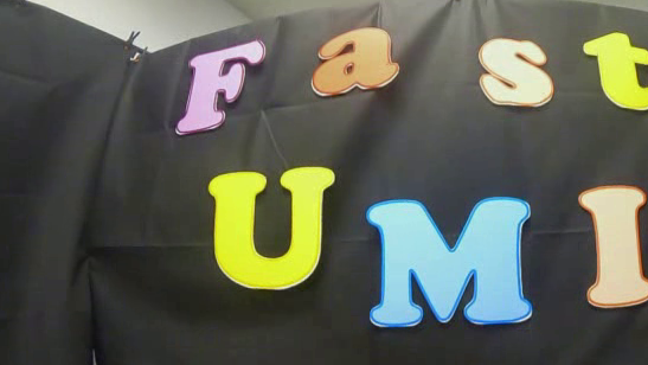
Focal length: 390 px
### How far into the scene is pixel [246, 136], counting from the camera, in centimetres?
98.5 cm

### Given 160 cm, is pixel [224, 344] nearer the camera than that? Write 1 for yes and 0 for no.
1

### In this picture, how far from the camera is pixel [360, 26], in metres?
1.012 m

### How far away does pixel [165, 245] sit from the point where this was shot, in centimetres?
94.0 cm

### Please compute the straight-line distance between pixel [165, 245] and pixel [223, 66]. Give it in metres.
0.594 m

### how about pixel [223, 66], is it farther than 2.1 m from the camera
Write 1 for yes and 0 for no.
0

